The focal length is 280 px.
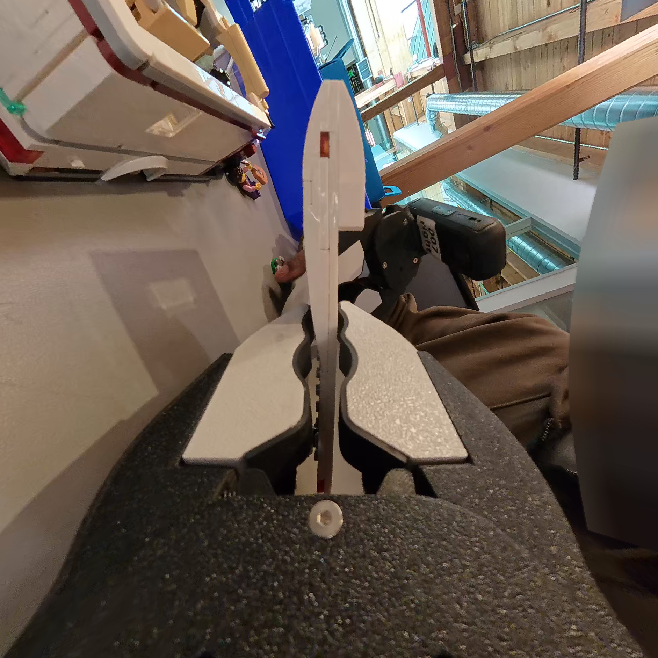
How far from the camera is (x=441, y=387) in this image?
8.2 cm

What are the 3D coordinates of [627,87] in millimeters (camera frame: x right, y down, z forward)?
(1471, -1193, 1383)

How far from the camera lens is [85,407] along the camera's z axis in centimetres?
9.3

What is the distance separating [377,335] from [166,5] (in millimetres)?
145

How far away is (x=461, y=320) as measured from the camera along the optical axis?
40.9 centimetres

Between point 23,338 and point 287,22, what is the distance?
0.461 metres

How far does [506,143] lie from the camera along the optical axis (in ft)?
5.073

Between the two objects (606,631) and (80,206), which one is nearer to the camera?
(606,631)

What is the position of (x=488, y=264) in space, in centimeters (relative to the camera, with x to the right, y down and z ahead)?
(11.4, -4.6, 20.0)

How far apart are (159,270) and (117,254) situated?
20 mm

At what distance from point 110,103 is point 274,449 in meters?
0.111

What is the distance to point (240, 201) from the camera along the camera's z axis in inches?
10.08

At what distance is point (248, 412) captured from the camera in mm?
74

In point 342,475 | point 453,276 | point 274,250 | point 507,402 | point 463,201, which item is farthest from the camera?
point 463,201

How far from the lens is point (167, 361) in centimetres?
12.7

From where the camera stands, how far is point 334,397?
0.115 meters

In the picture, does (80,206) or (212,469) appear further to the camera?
(80,206)
